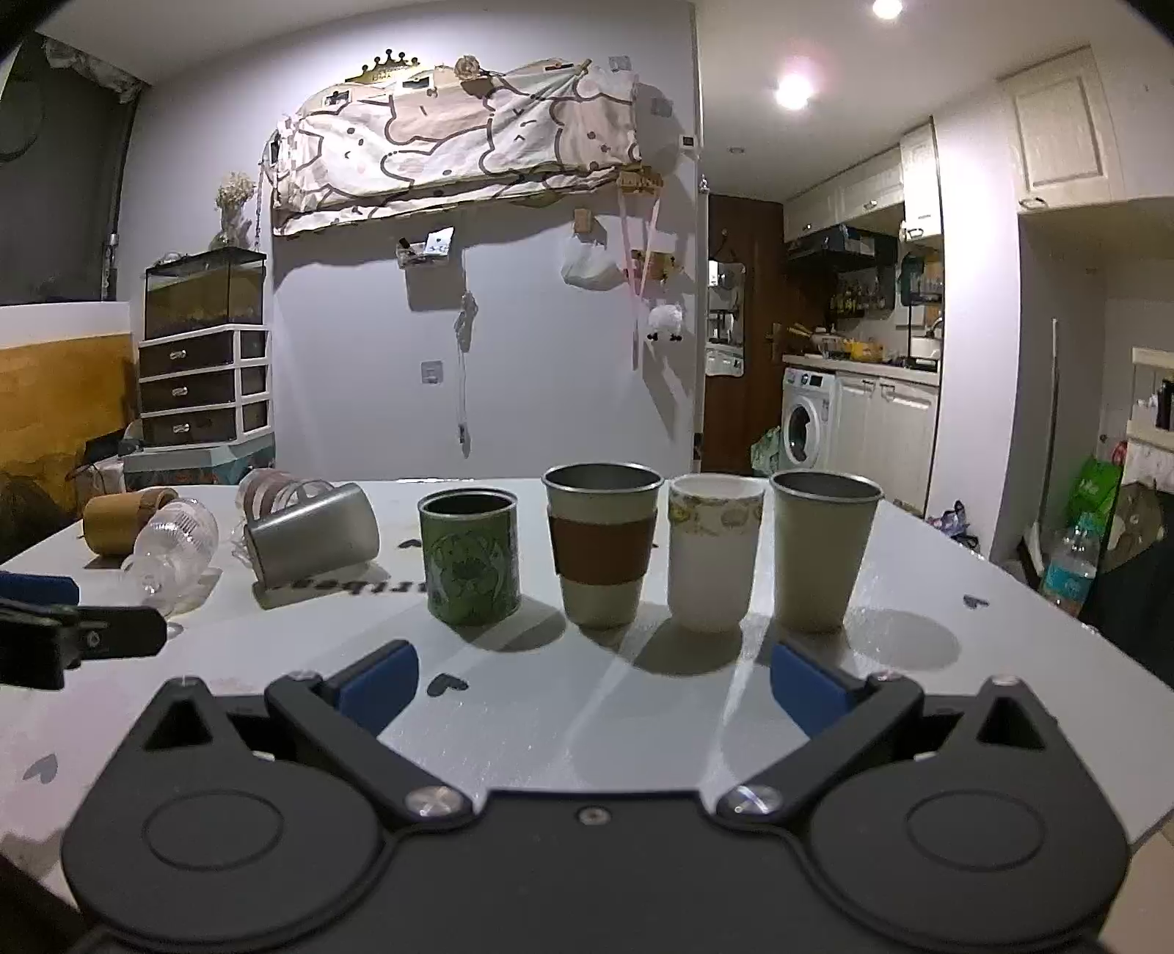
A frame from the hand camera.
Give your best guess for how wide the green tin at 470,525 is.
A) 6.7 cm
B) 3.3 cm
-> A) 6.7 cm
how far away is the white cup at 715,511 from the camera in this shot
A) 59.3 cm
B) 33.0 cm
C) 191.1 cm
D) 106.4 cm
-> B) 33.0 cm
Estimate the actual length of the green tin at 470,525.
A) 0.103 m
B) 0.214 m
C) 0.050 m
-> A) 0.103 m
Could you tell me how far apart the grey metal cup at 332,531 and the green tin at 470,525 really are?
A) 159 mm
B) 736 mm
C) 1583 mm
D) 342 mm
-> A) 159 mm
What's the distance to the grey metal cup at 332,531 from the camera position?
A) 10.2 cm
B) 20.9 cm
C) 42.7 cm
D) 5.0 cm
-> C) 42.7 cm
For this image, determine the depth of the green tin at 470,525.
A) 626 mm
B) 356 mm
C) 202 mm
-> B) 356 mm
